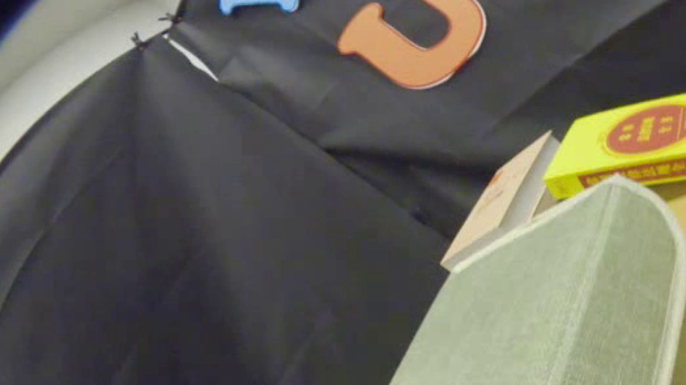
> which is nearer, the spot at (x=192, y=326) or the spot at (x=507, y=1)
spot at (x=507, y=1)
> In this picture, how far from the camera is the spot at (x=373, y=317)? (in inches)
37.5
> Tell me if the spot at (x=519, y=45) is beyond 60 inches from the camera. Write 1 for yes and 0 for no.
0
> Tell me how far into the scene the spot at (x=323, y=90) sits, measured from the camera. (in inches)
44.0
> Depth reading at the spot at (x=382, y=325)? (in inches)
37.2
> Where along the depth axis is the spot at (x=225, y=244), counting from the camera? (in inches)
39.8
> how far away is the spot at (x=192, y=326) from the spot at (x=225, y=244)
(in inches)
9.0
